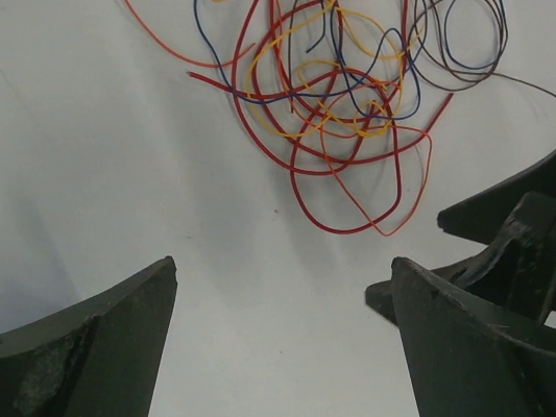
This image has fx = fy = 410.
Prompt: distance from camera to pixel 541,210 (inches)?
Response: Depth: 4.8 inches.

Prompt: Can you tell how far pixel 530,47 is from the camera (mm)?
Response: I'd say 417 millimetres.

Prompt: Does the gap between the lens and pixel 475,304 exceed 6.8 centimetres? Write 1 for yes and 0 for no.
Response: 1

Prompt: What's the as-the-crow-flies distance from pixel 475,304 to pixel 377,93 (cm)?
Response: ~28.5 centimetres

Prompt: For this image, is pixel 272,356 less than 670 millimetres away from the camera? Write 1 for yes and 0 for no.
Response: 1

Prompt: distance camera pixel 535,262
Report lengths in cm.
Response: Around 12.1 centimetres.

